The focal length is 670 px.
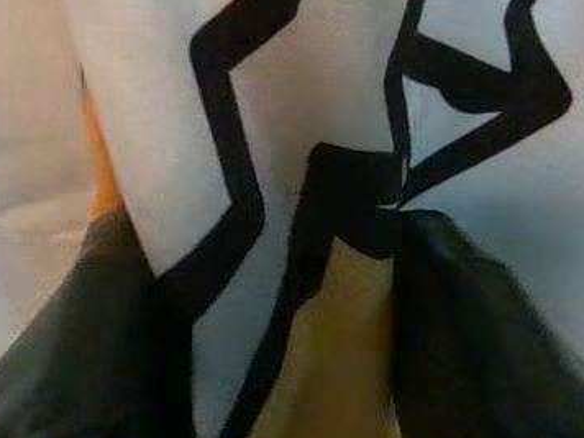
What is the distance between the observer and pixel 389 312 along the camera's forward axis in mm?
84

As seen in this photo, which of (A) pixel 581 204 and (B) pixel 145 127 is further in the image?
(A) pixel 581 204

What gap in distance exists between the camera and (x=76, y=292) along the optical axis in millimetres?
67

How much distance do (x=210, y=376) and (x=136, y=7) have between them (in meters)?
0.043

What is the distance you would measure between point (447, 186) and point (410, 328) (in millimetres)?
24

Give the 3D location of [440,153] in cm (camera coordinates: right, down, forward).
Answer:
(2.2, -1.0, 10.1)

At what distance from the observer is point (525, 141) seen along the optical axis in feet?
0.316

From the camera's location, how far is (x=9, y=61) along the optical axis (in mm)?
83

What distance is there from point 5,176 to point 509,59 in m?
0.069

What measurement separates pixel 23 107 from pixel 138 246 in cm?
2.5

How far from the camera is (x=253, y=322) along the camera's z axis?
80 mm

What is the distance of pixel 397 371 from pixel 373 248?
0.049ft

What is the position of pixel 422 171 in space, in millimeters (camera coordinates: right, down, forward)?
(20, -7, 105)

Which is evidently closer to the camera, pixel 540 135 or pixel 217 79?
pixel 217 79

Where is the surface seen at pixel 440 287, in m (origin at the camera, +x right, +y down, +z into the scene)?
(0.017, 0.008, 0.080)

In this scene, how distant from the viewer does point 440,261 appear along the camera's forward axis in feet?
0.268

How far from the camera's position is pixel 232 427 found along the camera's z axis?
0.081 metres

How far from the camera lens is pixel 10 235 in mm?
90

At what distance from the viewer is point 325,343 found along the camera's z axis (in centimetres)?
8.3

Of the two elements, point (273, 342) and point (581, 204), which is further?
point (581, 204)

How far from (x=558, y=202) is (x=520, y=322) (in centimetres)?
3.6
